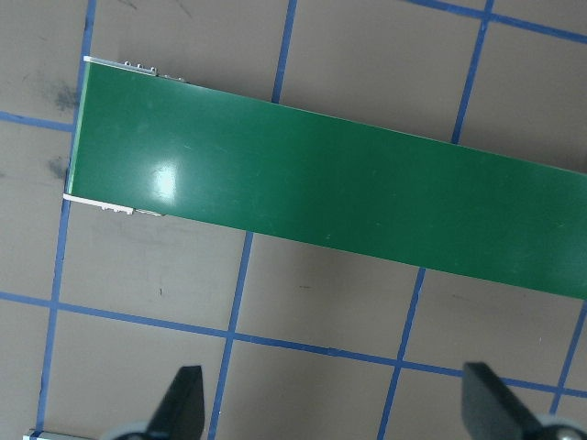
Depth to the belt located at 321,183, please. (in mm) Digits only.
489
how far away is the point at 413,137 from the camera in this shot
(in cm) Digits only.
48.5
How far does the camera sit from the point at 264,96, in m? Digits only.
0.544
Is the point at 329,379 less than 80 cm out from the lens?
yes
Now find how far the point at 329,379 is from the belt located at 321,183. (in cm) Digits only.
29.0
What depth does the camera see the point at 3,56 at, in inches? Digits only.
20.7
